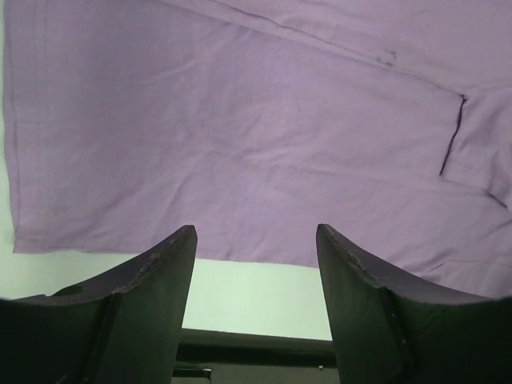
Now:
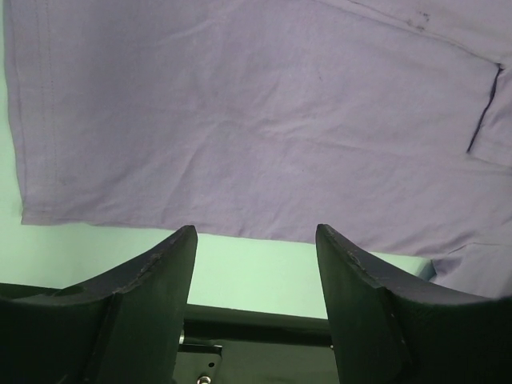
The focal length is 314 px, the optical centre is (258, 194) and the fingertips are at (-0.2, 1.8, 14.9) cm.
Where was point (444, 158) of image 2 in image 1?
[419, 180]
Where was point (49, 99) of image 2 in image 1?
[44, 133]
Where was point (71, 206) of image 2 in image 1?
[63, 234]
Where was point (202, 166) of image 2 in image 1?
[190, 193]
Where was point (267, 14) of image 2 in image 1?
[249, 53]
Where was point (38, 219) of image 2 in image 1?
[30, 247]
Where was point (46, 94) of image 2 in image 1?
[41, 128]
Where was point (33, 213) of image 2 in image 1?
[25, 242]
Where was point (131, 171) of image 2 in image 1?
[121, 199]
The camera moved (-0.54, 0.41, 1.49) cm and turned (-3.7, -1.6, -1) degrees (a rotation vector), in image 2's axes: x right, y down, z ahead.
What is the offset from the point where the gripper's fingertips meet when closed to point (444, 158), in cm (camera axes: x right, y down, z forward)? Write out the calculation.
Match in image 1: (419, 180)
Lens distortion: small
With the camera's turn undone = (419, 180) rotated by (3.7, 1.6, 1) degrees = (431, 162)
Shift in x = 431 − 444 = -13 px
Pixels from centre = 431 − 258 = 173 px
Depth = (focal length × move right − pixels from centre × move ahead) / shift = (314 × (-0.54) − 173 × 1.49) / (-13) = (-169.56 − 257.77) / (-13) = -427.33 / (-13) = 32.9 cm
Right of the camera ≈ 19.7 cm
Down from the camera ≈ -3.9 cm
From the fingertips = (right, down, depth) − fingertips = (19.7, -3.9, 32.9) − (-0.2, 1.8, 14.9) = (19.9, -5.7, 18.0) cm
Would closing now pinch that exact spot? no
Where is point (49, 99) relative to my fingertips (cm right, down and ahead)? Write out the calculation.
Match in image 1: (44, 133)
Lens distortion: small, but the parallax is too slight for a reliable depth
Estimated depth ≈ 23.0 cm
Right of the camera ≈ -15.6 cm
Down from the camera ≈ -7.1 cm
From the fingertips = (right, down, depth) − fingertips = (-15.6, -7.1, 23.0) − (-0.2, 1.8, 14.9) = (-15.4, -8.9, 8.1) cm
Would closing now pinch that exact spot? no
